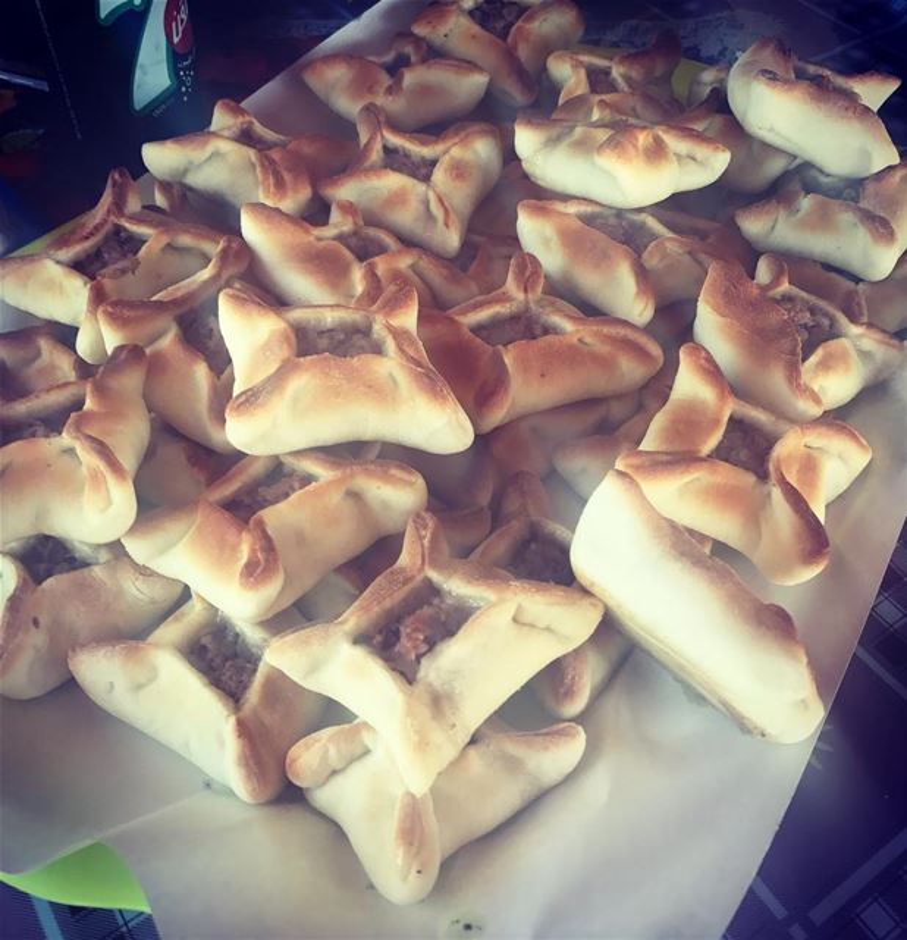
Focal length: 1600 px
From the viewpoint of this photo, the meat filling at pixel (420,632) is 42.3 cm away.
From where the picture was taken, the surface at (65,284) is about 50.6 cm away.
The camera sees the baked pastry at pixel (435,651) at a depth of 41.8 cm.
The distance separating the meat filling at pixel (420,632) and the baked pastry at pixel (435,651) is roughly 0.8 cm.
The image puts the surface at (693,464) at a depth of 44.4 cm.
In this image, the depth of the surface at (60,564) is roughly 46.5 cm.
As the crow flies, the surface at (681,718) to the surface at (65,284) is 23.3 cm.
